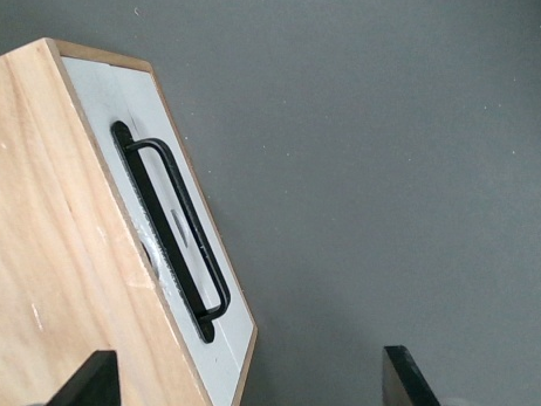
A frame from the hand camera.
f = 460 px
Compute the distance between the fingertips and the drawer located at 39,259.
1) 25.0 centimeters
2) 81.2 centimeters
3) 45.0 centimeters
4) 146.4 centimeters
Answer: 1
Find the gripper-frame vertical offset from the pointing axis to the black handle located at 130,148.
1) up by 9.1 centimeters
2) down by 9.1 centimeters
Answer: 1
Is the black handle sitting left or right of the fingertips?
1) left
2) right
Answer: 1
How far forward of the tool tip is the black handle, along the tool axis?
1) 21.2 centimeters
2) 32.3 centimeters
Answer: 1
